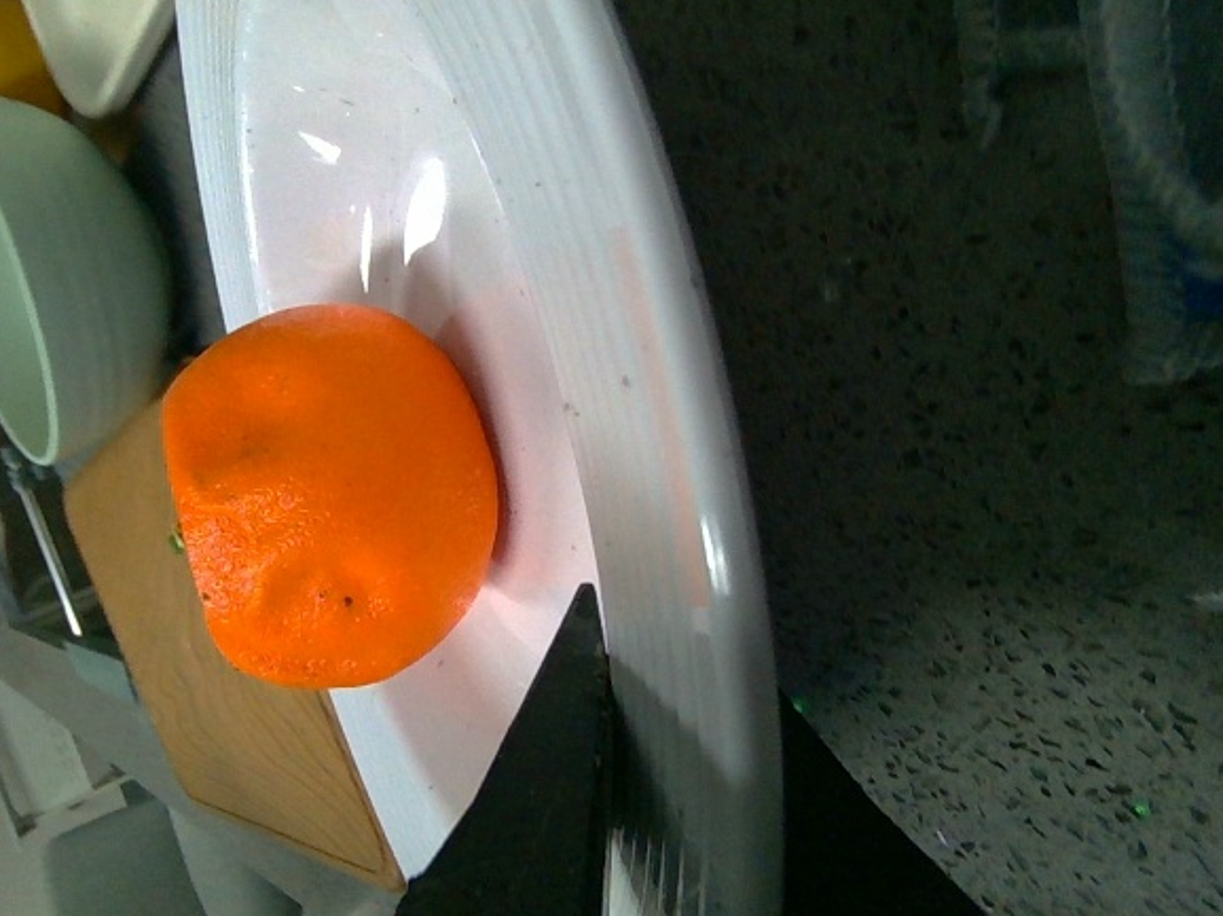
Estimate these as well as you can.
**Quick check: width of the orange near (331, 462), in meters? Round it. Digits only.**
0.06

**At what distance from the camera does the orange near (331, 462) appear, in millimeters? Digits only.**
140

